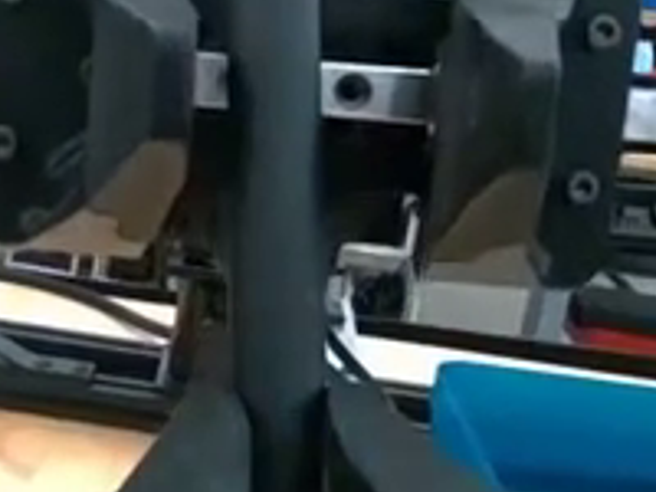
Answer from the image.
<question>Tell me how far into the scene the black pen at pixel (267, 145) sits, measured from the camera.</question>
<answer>10.8 centimeters</answer>
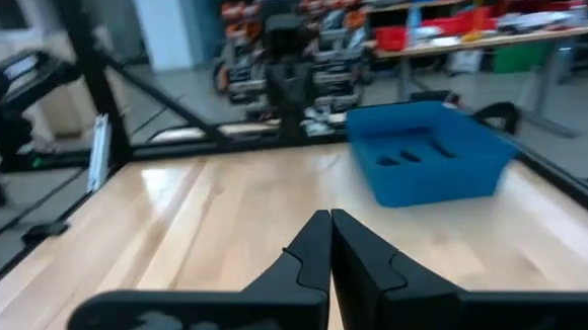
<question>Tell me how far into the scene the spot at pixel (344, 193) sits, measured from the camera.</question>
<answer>48.7 centimeters</answer>
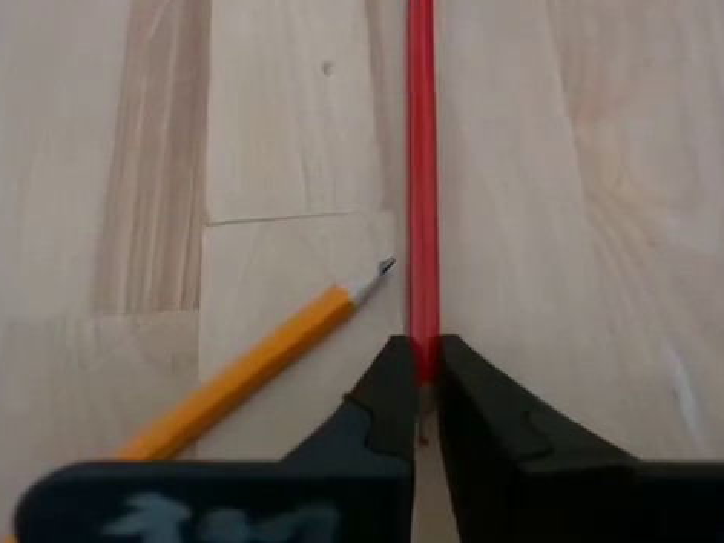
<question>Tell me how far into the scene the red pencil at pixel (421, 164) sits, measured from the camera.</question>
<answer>10.8 centimeters</answer>
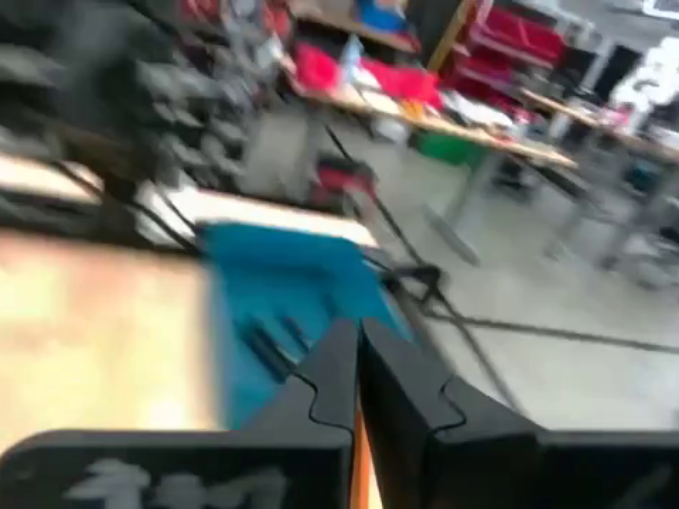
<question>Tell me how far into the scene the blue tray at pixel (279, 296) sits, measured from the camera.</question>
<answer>53.6 centimeters</answer>
